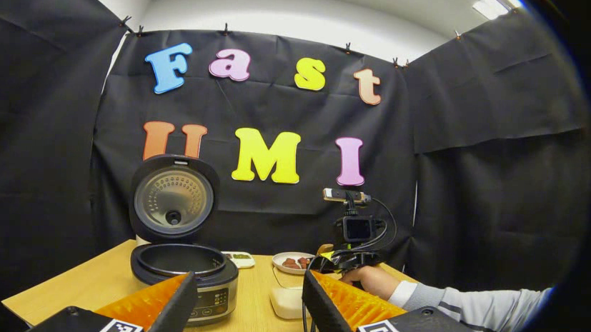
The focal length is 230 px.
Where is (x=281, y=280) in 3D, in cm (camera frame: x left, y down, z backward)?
(3.5, 43.4, -67.6)

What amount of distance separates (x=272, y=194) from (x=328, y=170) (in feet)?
1.117

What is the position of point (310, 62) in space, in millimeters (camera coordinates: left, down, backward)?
(-115, -722, -1270)

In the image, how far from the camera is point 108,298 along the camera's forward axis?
293mm

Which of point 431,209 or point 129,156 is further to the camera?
point 431,209

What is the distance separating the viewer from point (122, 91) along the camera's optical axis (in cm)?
85.8

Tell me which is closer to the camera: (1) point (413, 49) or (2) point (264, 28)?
(2) point (264, 28)

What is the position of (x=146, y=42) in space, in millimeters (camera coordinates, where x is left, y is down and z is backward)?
(811, -846, -921)

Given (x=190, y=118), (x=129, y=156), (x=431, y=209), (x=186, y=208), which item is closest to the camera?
(x=186, y=208)

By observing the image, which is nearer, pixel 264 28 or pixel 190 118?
pixel 190 118

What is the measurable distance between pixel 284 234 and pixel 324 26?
162.8cm

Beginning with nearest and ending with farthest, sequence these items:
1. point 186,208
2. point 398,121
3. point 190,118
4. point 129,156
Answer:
point 186,208 < point 129,156 < point 190,118 < point 398,121

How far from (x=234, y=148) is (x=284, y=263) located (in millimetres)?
668

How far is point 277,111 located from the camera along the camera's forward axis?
119.3 centimetres

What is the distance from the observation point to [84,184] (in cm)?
70.2

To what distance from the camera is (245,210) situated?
1.082 metres

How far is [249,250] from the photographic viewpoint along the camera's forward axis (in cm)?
106.1

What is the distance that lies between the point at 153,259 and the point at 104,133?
846 millimetres

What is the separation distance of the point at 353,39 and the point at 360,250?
5.512 feet

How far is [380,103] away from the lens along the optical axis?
4.451 ft

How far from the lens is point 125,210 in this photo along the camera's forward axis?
833 mm

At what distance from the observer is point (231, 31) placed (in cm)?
111.8

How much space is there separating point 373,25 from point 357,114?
114.5 cm
